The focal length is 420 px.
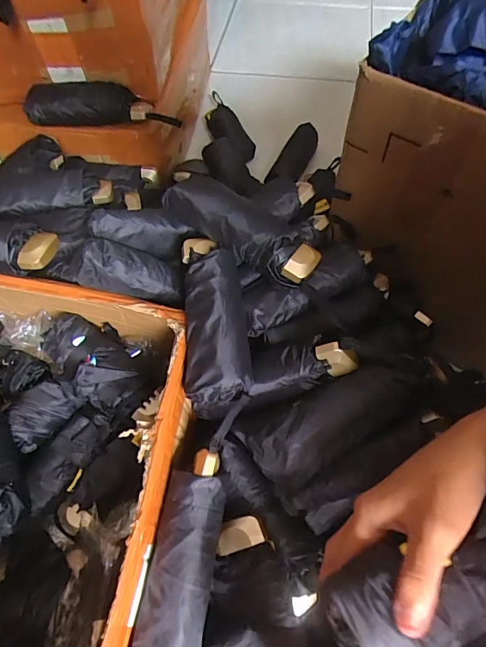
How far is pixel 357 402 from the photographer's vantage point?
1.195 feet

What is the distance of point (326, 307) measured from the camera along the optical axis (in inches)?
17.51

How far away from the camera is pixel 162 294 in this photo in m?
0.466

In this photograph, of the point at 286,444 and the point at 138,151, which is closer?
the point at 286,444

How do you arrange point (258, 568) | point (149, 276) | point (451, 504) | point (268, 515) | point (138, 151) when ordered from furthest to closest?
1. point (138, 151)
2. point (149, 276)
3. point (268, 515)
4. point (258, 568)
5. point (451, 504)

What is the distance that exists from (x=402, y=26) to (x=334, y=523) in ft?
1.642

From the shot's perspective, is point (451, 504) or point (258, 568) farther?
point (258, 568)

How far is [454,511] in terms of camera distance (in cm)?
24.8

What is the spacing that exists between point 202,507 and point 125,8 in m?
0.589

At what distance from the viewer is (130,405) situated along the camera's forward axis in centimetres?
49.1

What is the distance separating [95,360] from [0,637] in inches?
11.03

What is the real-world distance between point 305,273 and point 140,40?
413 mm

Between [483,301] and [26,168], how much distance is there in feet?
1.976

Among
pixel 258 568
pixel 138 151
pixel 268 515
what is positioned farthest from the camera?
pixel 138 151

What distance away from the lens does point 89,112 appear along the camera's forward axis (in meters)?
0.574

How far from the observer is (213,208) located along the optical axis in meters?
0.424

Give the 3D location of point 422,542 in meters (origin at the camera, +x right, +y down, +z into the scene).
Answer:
(0.104, 0.127, 0.241)

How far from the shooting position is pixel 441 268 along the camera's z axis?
1.607 ft

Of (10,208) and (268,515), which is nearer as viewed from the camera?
(268,515)

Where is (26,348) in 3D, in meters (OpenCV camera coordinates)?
(-0.290, 0.034, 0.558)

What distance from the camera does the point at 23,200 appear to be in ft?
1.734

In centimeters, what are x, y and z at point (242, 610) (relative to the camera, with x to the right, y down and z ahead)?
(-0.1, 24.5, 35.5)

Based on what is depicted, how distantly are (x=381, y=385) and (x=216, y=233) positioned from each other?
0.729 ft
